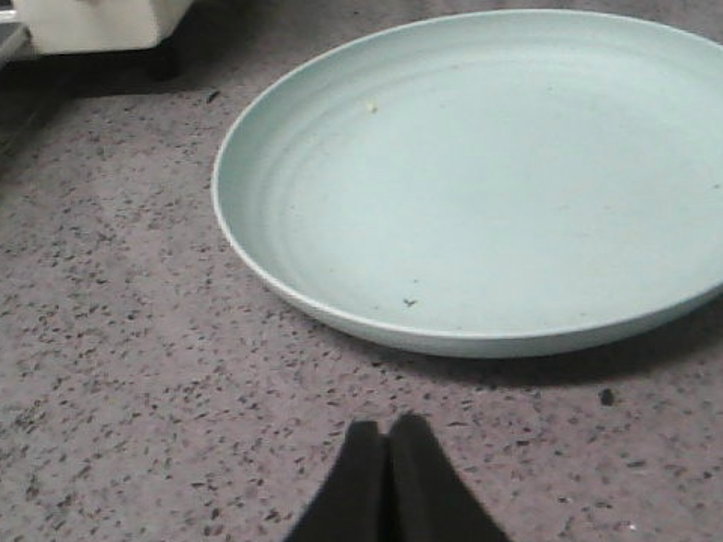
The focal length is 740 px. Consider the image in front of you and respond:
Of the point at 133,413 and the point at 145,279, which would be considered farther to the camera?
the point at 145,279

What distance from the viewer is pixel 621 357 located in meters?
0.212

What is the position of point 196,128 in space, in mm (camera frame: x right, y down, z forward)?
(-75, -65, 343)

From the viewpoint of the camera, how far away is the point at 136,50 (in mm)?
372

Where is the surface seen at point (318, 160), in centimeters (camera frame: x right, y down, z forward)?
(-1.7, -4.5, 30.3)

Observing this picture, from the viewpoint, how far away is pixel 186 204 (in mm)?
299

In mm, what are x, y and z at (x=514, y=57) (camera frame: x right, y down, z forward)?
(69, -96, 332)

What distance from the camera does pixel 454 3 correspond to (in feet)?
1.363

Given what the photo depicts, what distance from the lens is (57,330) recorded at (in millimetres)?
252

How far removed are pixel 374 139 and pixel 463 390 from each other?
0.137 metres

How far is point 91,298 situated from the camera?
262 millimetres

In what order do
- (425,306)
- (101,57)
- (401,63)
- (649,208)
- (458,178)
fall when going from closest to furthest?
(425,306)
(649,208)
(458,178)
(401,63)
(101,57)

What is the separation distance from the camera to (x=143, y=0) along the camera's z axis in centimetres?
33.4

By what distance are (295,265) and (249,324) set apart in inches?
1.05

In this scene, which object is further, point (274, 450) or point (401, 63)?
point (401, 63)

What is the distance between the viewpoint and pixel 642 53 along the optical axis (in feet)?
1.000

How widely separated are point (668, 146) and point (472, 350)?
13.8 centimetres

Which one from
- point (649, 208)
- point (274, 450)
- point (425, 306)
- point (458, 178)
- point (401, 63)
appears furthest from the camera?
point (401, 63)

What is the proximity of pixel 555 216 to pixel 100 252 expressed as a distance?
6.60 inches

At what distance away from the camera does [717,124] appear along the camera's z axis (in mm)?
274

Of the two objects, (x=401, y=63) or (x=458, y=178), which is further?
(x=401, y=63)

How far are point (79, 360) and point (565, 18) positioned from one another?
24.0cm

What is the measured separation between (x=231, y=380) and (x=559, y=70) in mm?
201
